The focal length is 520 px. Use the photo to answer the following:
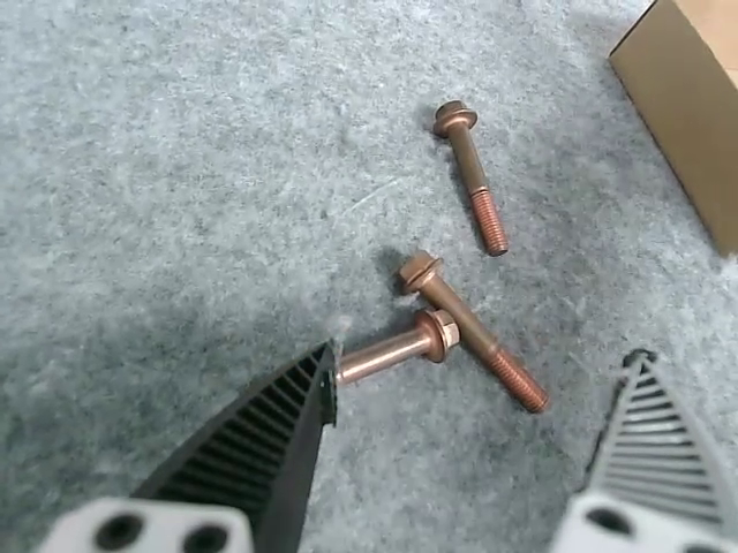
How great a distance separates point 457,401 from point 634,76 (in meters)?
0.249

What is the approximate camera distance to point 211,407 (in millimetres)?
162

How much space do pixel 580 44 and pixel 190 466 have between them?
34.9cm

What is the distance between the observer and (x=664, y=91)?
300 mm

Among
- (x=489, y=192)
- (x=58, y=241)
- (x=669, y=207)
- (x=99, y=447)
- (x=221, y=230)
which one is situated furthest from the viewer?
(x=669, y=207)

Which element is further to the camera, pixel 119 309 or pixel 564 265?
pixel 564 265

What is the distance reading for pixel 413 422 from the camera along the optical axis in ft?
0.591

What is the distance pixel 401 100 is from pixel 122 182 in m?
0.138

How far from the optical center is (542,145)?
0.905ft

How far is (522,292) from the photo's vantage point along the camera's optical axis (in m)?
0.223

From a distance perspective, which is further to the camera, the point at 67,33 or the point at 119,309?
the point at 67,33

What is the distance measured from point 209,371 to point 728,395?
22.0cm

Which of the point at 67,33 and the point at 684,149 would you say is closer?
the point at 67,33

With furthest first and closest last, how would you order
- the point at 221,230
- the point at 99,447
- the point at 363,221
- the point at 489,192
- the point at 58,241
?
the point at 489,192
the point at 363,221
the point at 221,230
the point at 58,241
the point at 99,447

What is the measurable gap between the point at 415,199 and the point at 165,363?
123 mm

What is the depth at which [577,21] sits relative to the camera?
13.76 inches

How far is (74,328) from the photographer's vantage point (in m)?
0.159

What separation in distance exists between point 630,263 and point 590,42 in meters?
0.173

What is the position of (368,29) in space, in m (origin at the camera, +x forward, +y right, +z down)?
(0.279, -0.001, -0.132)

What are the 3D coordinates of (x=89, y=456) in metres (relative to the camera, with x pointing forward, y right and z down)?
(0.146, -0.078, 0.051)

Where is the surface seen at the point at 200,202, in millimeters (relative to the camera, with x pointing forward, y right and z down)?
(193, -63, -27)

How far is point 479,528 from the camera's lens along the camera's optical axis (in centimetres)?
17.0

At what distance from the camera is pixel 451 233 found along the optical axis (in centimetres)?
22.6
